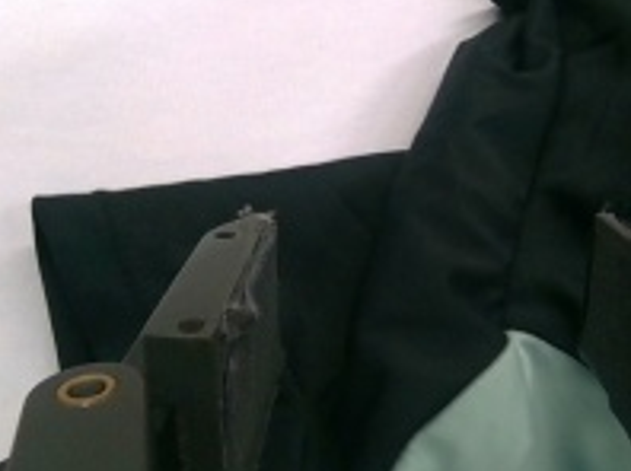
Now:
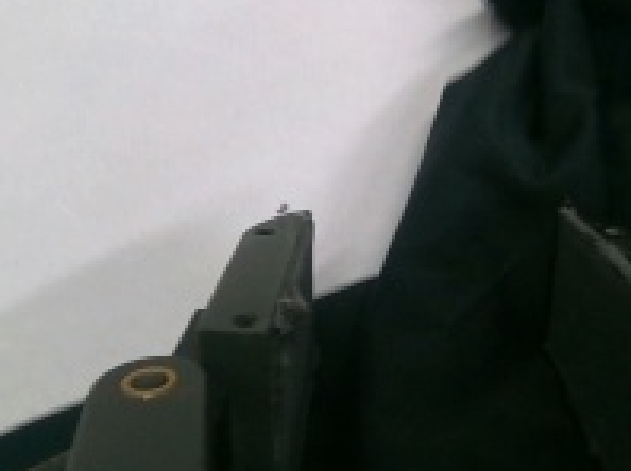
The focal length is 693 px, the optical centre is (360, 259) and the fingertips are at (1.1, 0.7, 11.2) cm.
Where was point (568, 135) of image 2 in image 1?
[538, 68]
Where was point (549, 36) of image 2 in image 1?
[531, 16]
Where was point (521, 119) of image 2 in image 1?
[508, 62]
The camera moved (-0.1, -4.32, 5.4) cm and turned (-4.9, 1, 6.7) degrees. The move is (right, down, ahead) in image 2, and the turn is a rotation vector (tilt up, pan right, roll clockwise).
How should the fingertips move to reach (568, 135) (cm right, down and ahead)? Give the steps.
In image 1: (538, 68)
Lens distortion: small
With the camera's turn undone = (538, 68) rotated by (4.9, -1, -6.7) degrees = (503, -16)
Parallax in y = -16 − 135 = -151 px
Pixels from centre = -16 − 259 = -275 px
Depth = (focal length × move down − pixels from centre × move ahead) ÷ parallax = (693 × (-4.32) − (-275) × 5.4) ÷ (-151) = (-2993.76 − (-1485)) ÷ (-151) = -1508.76 ÷ (-151) = 10.0 cm
Right of the camera = (x − centre x) × depth ÷ focal length = (568 − 360) × 10.0 ÷ 693 = 3.0 cm
Down from the camera = (y − centre y) × depth ÷ focal length = (135 − 259) × 10.0 ÷ 693 = -1.8 cm
Offset = (right, down, depth) − fingertips = (3.0, -1.8, 10.0) − (1.1, 0.7, 11.2) = (1.9, -2.5, -1.2) cm
Between the fingers? no
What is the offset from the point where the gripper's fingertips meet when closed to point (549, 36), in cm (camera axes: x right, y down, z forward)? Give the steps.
In image 1: (531, 16)
Lens distortion: small
With the camera's turn undone = (531, 16) rotated by (4.9, -1, -6.7) degrees = (490, -70)
Parallax in y = -70 − 36 = -106 px
Pixels from centre = -70 − 259 = -329 px
Depth = (focal length × move down − pixels from centre × move ahead) ÷ parallax = (693 × (-4.32) − (-329) × 5.4) ÷ (-106) = (-2993.76 − (-1776.6)) ÷ (-106) = -1217.16 ÷ (-106) = 11.5 cm
Right of the camera = (x − centre x) × depth ÷ focal length = (549 − 360) × 11.5 ÷ 693 = 3.1 cm
Down from the camera = (y − centre y) × depth ÷ focal length = (36 − 259) × 11.5 ÷ 693 = -3.7 cm
Offset = (right, down, depth) − fingertips = (3.1, -3.7, 11.5) − (1.1, 0.7, 11.2) = (2.0, -4.4, 0.3) cm
Between the fingers? no
